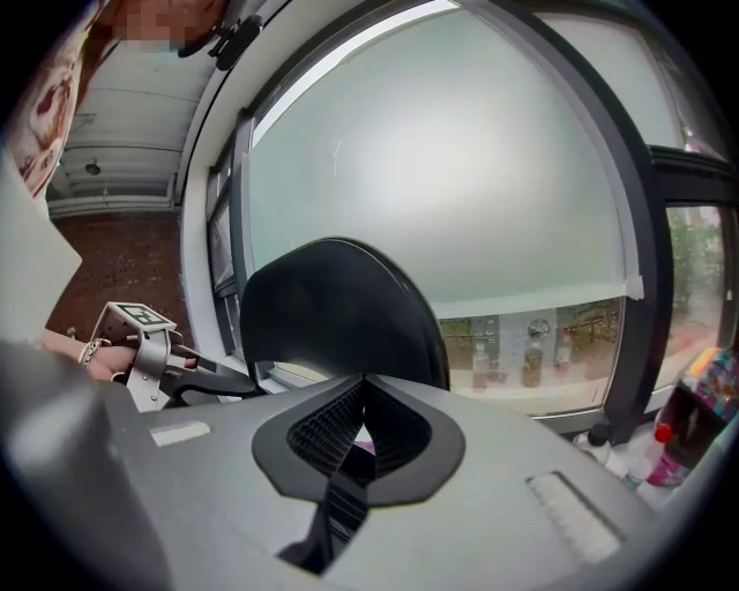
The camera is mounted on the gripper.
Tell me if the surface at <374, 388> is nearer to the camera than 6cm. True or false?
False
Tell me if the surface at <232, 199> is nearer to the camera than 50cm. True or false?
False
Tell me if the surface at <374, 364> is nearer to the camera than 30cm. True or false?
True
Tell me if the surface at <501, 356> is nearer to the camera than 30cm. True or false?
False
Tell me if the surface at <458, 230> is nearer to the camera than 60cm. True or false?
True
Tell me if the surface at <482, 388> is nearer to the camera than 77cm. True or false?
True
